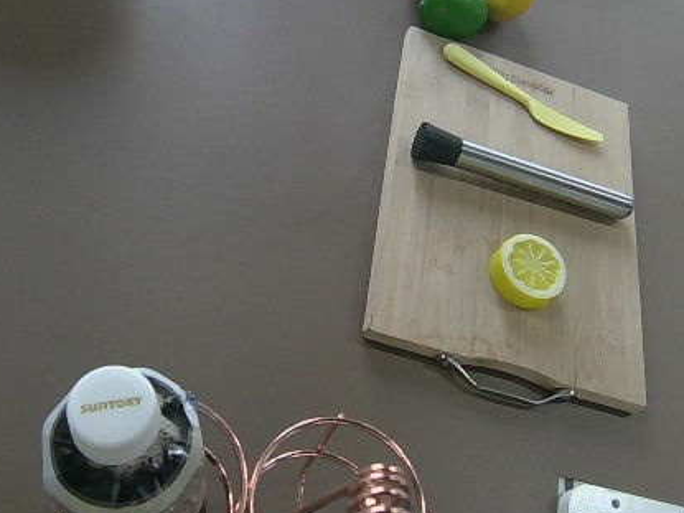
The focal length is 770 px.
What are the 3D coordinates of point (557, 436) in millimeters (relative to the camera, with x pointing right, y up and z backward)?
(167, -139, -592)

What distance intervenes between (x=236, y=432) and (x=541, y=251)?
0.949ft

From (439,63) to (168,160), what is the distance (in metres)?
0.28

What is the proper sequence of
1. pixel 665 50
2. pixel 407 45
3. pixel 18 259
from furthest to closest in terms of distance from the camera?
pixel 665 50
pixel 407 45
pixel 18 259

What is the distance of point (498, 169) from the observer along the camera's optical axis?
0.66 meters

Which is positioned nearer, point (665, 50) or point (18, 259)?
point (18, 259)

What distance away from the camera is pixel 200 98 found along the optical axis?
638 mm

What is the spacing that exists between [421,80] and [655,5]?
37.3cm

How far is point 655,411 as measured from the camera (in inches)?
24.93

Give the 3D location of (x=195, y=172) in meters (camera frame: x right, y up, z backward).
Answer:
(-0.115, 0.066, -0.602)

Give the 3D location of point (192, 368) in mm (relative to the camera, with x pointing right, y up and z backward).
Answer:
(-104, -78, -525)

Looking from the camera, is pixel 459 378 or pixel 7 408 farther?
pixel 459 378

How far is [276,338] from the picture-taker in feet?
1.82

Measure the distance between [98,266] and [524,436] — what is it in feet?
1.12

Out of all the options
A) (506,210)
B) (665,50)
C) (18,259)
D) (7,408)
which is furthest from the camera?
(665,50)

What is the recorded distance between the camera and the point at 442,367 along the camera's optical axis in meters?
0.59

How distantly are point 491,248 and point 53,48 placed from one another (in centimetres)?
39.1

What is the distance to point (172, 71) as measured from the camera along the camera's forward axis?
641 mm

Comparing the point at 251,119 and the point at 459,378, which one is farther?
the point at 251,119

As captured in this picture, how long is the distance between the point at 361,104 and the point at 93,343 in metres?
0.32

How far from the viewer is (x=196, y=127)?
2.041 feet

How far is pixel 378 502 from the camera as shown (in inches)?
11.65

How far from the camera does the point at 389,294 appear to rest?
58.9cm
